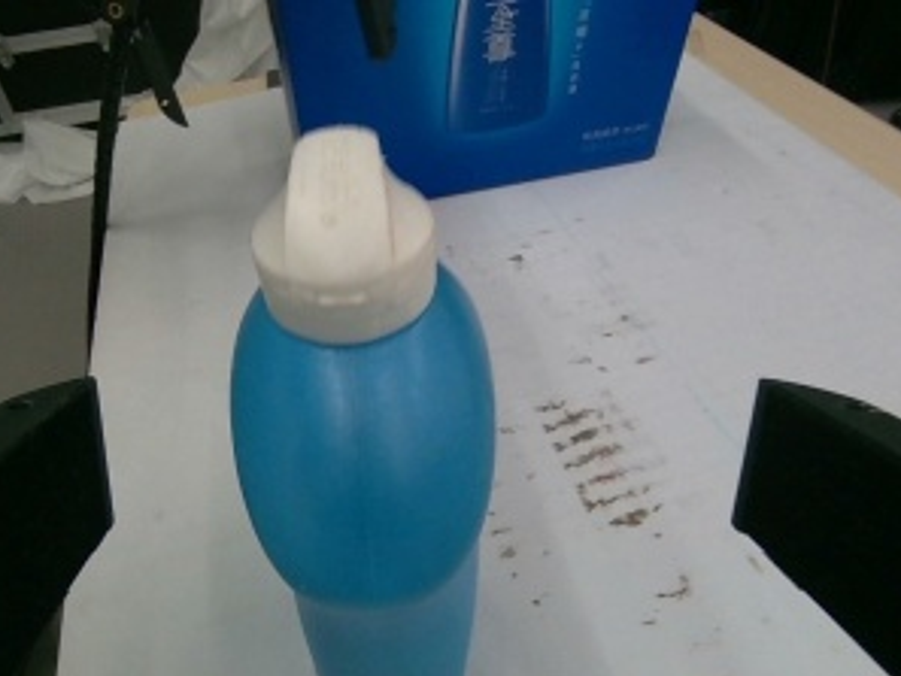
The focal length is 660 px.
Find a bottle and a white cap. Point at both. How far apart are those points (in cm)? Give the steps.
Bottle: at (362, 395), depth ≈ 11.2 cm
White cap: at (344, 250), depth ≈ 10.5 cm
Offset across the image ≈ 2.4 cm
Depth offset = 11.2 − 10.5 = 0.7 cm
Distance = √(offset across the image² + depth offset²) = √(2.4² + 0.7²) = 2.5 cm
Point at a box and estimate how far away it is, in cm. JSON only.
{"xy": [505, 89], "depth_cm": 40.0}
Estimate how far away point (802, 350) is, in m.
0.328
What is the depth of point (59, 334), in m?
1.374
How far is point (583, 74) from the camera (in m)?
0.403
